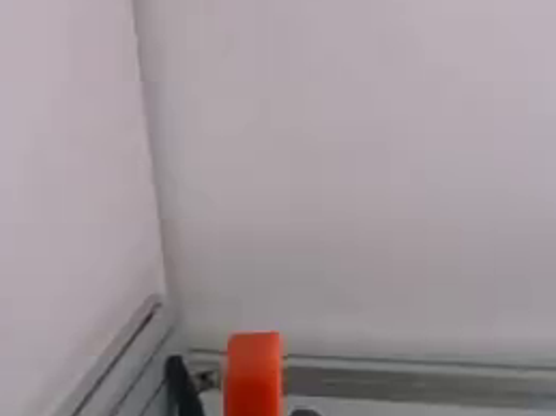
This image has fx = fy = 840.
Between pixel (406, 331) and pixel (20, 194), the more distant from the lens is pixel (406, 331).
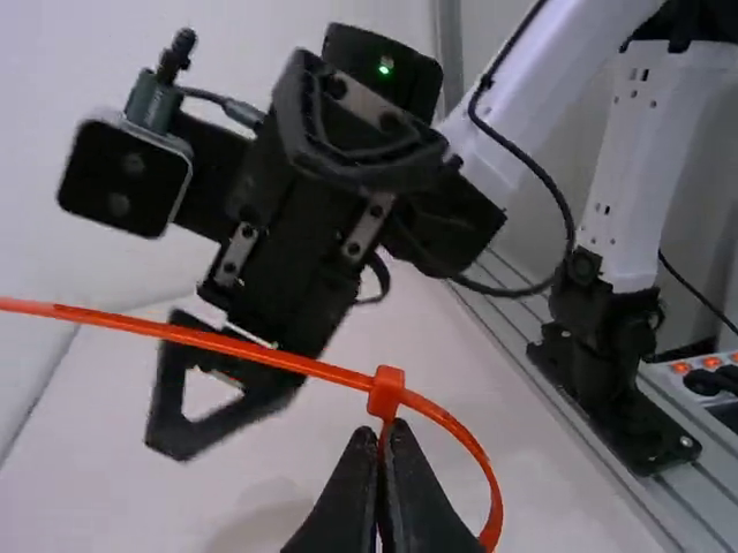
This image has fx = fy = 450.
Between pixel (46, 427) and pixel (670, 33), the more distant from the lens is pixel (46, 427).
